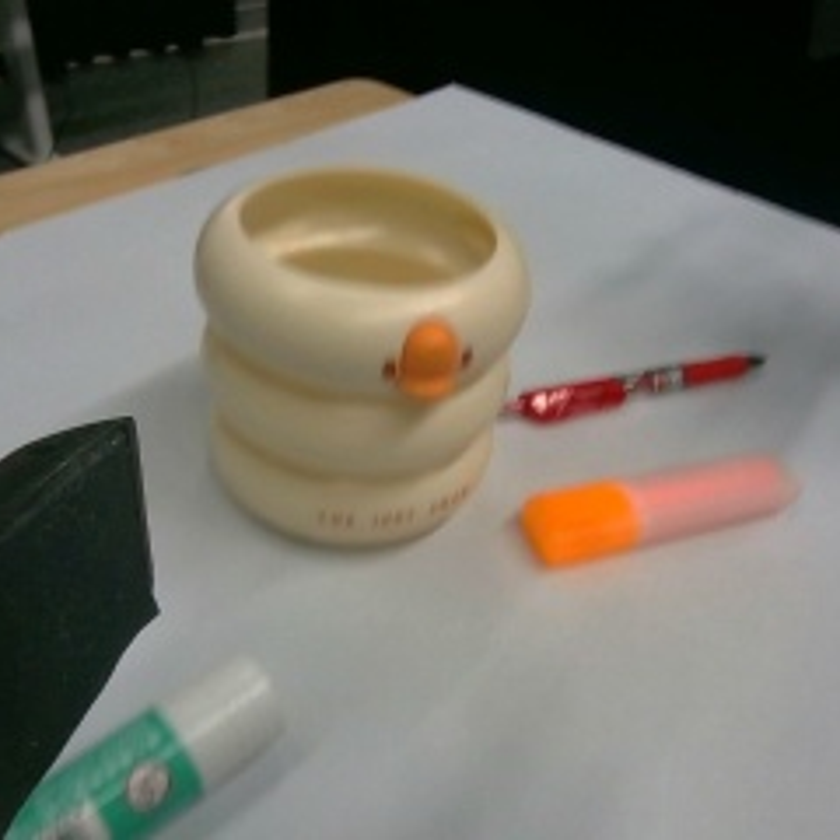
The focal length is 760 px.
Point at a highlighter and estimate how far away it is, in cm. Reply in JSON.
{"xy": [589, 519], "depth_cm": 26.7}
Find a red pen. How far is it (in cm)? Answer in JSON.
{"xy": [554, 404], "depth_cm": 32.6}
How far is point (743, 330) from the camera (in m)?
0.410
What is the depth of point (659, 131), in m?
1.142
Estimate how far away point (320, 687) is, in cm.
22.2
